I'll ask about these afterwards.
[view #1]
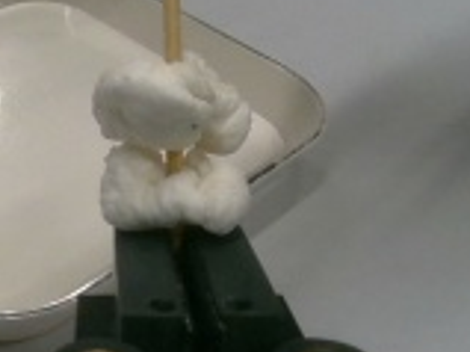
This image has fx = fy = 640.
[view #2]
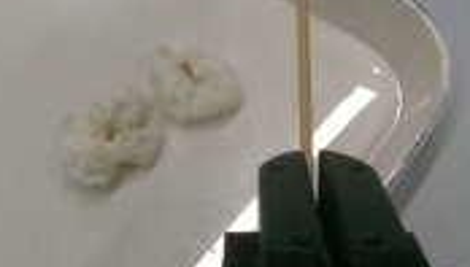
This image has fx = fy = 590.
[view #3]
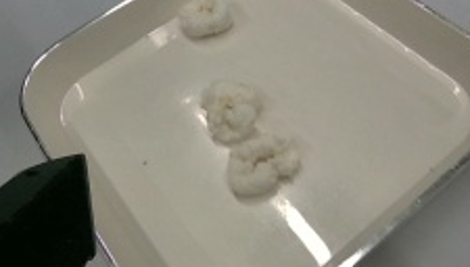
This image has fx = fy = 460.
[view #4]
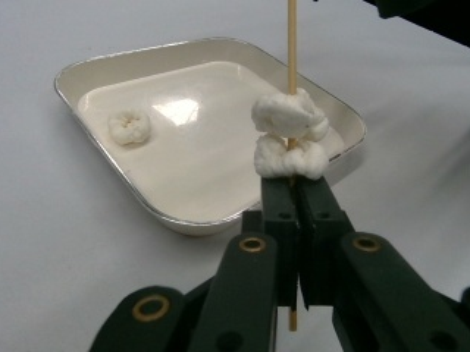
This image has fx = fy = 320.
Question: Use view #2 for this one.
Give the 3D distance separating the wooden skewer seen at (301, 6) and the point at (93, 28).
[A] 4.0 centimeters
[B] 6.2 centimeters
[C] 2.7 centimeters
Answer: [B]

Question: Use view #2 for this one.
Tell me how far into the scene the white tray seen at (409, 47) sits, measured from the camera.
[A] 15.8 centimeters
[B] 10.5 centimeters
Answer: [A]

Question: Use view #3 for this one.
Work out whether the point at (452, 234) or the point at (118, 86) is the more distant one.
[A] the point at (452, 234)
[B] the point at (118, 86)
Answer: [B]

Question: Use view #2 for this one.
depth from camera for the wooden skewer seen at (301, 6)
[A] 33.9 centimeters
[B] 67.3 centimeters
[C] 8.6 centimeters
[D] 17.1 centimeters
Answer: [D]

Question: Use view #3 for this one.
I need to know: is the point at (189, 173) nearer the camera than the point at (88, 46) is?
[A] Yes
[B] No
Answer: [A]

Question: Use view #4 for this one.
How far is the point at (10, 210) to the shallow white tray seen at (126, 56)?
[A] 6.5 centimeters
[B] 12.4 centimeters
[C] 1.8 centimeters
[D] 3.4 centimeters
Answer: [B]

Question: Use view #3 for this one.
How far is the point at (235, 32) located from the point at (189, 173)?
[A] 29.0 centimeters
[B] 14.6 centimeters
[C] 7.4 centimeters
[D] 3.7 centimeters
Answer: [C]

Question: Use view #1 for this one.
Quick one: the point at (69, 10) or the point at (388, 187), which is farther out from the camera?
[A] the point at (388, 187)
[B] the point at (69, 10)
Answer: [B]

